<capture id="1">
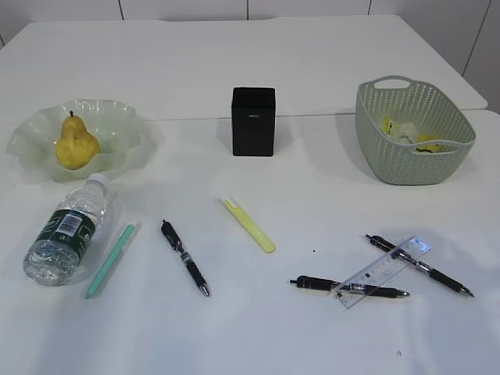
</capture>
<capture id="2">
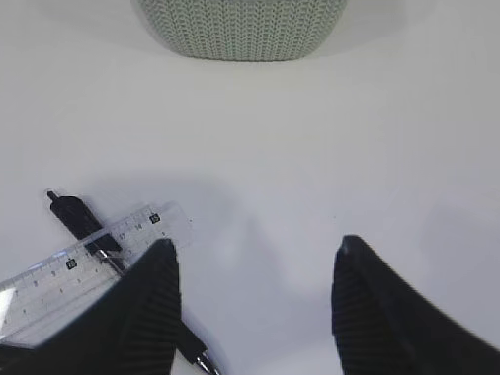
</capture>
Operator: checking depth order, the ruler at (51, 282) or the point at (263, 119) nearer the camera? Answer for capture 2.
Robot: I'd say the ruler at (51, 282).
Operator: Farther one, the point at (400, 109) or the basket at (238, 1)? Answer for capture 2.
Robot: The point at (400, 109) is the more distant one.
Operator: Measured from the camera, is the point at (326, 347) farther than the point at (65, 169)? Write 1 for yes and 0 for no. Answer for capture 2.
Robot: 0
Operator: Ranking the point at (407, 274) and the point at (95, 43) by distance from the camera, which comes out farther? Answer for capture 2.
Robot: That's the point at (95, 43).
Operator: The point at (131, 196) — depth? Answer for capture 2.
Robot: Around 11.8 inches.
